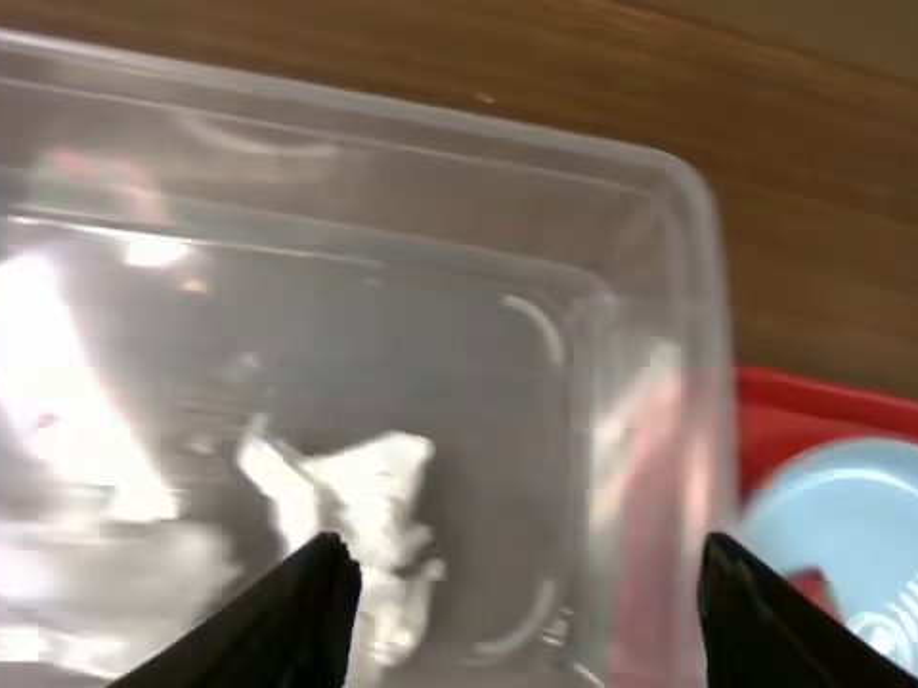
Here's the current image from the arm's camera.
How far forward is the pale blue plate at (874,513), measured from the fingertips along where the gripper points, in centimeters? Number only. 15.2
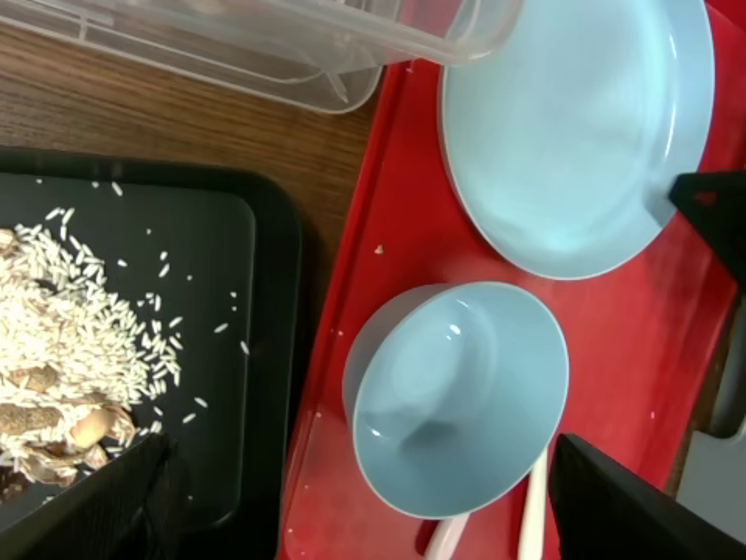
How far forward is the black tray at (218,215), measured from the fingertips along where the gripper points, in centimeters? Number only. 13.9
